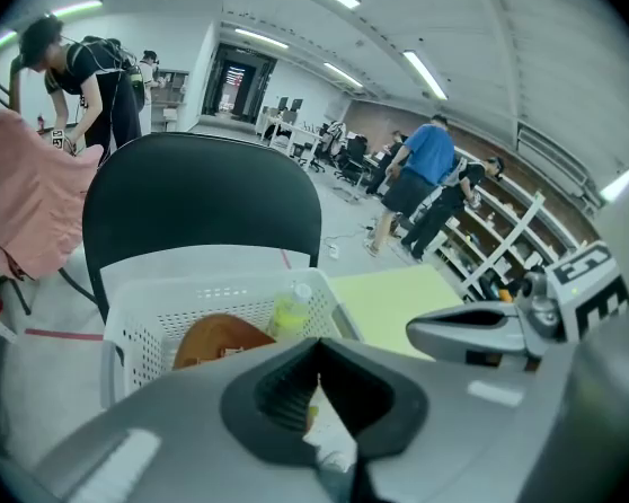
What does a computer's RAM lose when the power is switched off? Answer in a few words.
The data stored in it

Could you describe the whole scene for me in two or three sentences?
A dark gripper is in the foreground, with a white perforated basket holding a brown item and a bottle of yellow-green liquid just beyond it, next to a black-backed chair. Behind them is a large white-ceilinged room with strip lights, where people stand near shelves on the right and someone leans over pink fabric on the left. Desks and office chairs are visible toward the back.

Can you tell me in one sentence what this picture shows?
A gripper's-eye view of a bright indoor workspace, with a white plastic basket and a black-backed chair up close and several people further back.

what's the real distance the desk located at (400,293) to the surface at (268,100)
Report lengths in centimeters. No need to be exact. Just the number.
595

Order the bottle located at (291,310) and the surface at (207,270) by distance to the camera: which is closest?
bottle located at (291,310)

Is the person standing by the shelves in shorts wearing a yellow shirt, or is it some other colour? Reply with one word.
Blue

